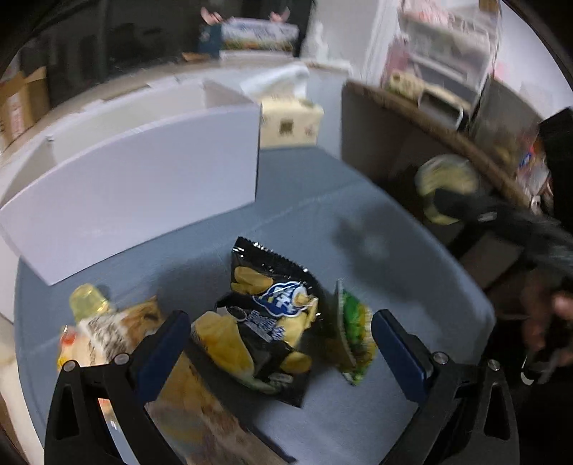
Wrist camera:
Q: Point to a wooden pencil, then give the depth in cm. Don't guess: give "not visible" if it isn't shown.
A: not visible
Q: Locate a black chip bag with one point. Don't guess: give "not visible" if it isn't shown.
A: (264, 322)
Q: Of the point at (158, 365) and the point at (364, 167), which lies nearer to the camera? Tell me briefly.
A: the point at (158, 365)
